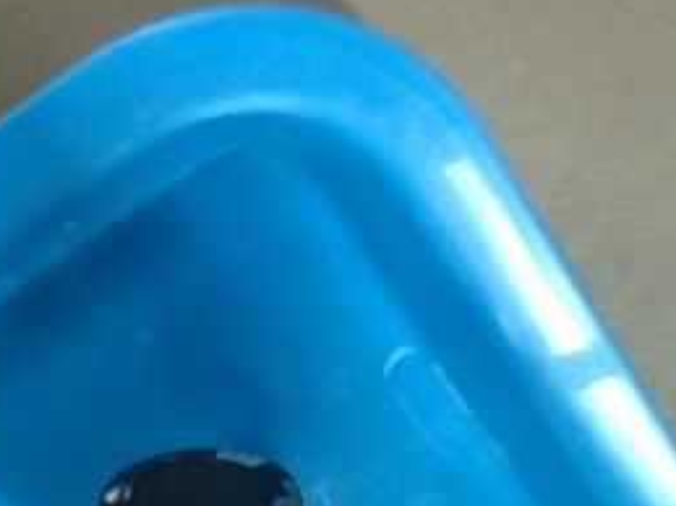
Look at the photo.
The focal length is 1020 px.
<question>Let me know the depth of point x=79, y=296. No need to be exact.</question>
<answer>approximately 0.16 m</answer>
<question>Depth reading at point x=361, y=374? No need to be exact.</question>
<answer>approximately 0.17 m</answer>
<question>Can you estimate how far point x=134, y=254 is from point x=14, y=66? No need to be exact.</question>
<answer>approximately 0.03 m</answer>
